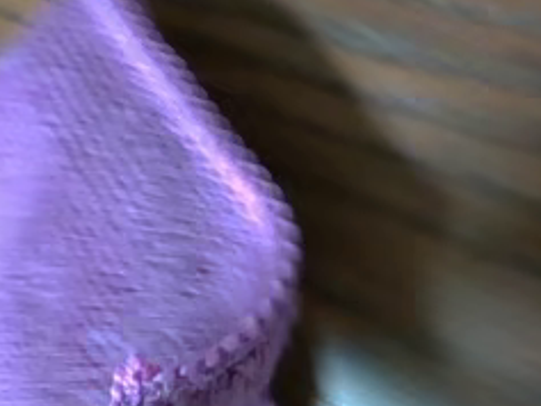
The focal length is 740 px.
If I'm looking through this camera, how far away is point x=291, y=368 in meters?
0.117 m, roughly.
distance camera point x=526, y=151
I need it in meters.
Looks like 0.101 m.
how far is it point x=402, y=404 to point x=526, y=151
I need it in meters.
Around 0.039 m, point to point.
